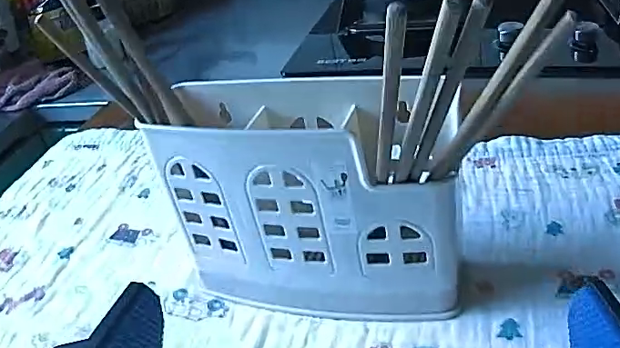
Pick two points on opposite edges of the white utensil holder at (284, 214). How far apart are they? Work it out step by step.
True span ~ 15.9 cm
Edges: (295, 79), (301, 314)
Apparent span = sqrt((301 - 295)**2 + (314 - 79)**2) = 235 px
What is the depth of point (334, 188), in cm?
31.1
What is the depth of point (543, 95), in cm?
64.8
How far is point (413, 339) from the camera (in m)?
0.340
